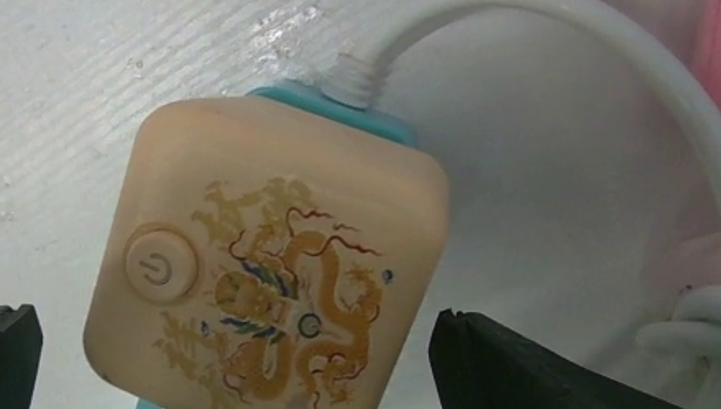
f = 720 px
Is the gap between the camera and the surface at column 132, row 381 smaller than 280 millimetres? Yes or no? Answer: Yes
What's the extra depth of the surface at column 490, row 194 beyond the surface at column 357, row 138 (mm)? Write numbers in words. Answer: Sixty-eight millimetres
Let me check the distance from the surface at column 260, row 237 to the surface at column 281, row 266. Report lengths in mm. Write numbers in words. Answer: Six millimetres
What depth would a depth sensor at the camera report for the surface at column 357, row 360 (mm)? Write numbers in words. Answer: One hundred twenty-five millimetres
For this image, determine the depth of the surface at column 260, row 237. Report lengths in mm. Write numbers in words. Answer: One hundred twenty-two millimetres
